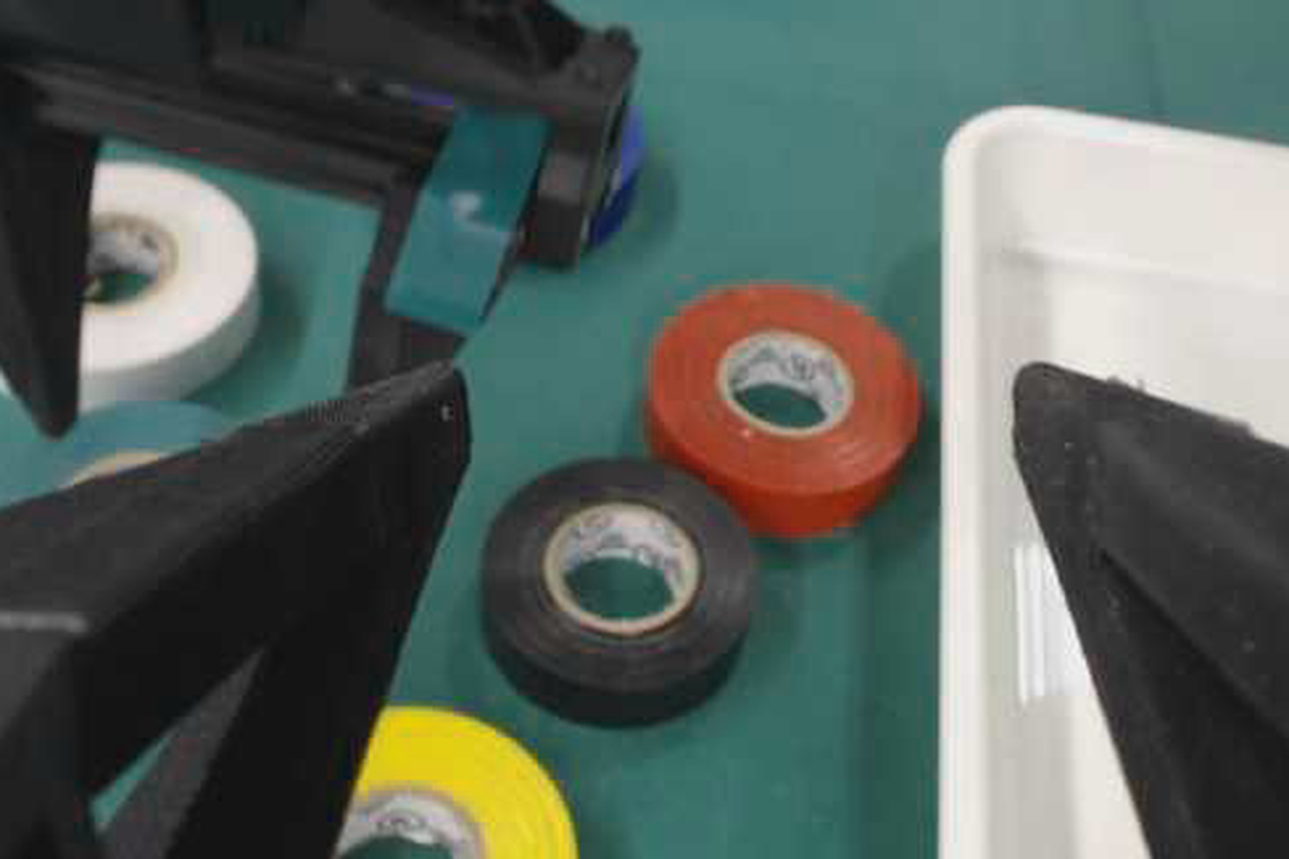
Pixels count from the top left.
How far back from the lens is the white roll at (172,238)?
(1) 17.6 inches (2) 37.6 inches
1

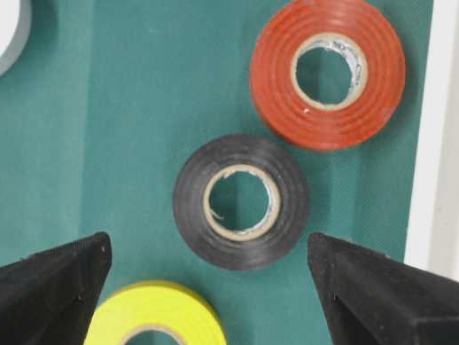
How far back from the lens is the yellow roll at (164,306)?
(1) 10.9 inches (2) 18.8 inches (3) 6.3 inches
1

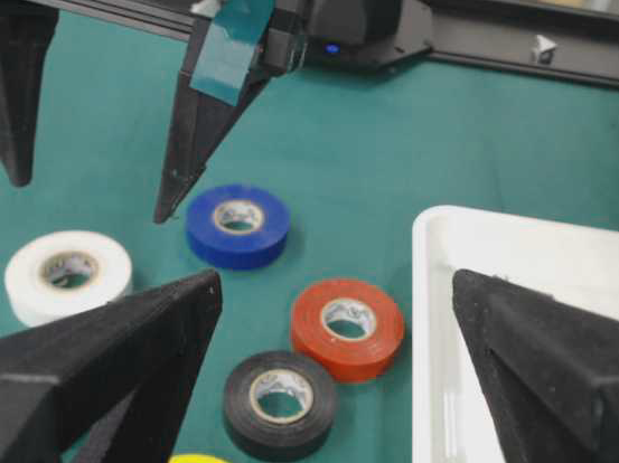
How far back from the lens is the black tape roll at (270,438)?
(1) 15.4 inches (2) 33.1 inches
1

